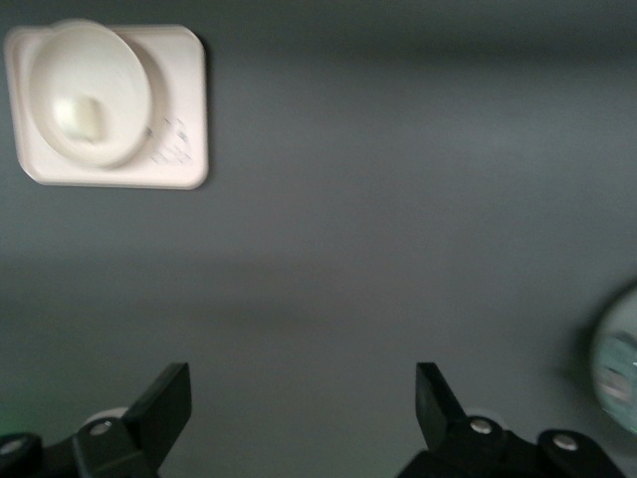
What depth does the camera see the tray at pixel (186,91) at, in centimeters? 54.9 cm
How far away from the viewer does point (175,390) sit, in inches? 5.4 in
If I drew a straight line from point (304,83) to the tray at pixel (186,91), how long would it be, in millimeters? 170 mm
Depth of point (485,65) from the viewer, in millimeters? 496 mm
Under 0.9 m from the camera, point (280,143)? Yes
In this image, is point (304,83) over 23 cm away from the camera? Yes
